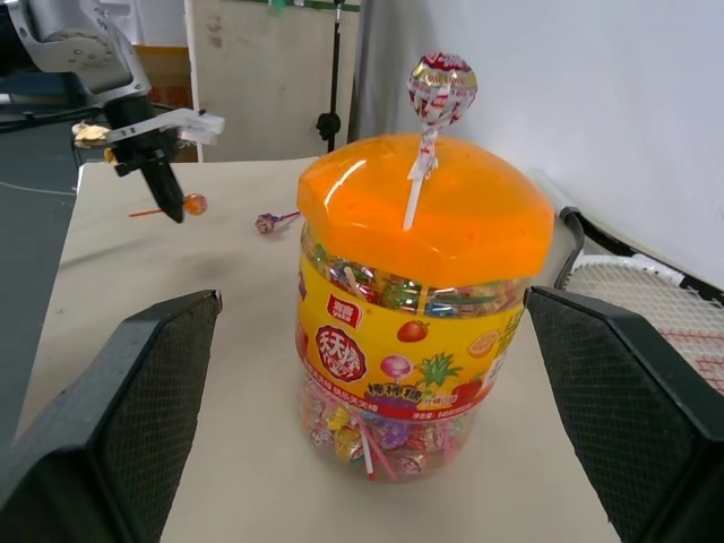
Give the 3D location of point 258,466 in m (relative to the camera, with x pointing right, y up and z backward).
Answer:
(-0.066, -0.136, -0.305)

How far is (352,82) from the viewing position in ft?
3.96

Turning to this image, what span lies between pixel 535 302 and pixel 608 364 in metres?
0.03

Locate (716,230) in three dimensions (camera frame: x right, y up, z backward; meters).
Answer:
(0.485, 0.051, -0.588)

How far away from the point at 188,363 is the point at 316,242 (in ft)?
0.53

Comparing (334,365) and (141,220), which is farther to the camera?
(141,220)

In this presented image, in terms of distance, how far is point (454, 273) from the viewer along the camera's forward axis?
7.98 inches

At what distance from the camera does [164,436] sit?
0.235 feet

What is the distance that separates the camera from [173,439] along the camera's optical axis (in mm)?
75

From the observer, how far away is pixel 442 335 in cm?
22.5

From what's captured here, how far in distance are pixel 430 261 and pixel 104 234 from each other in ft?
1.53

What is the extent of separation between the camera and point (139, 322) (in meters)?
0.07

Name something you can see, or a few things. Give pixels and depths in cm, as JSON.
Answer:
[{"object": "pale pink-silver lollipop", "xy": [442, 86], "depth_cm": 16.2}]

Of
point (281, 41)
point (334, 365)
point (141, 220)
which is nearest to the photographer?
point (334, 365)

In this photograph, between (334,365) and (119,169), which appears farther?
(119,169)

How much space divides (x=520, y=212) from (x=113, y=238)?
0.48m

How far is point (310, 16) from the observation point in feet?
3.60

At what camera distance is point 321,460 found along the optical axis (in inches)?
12.41
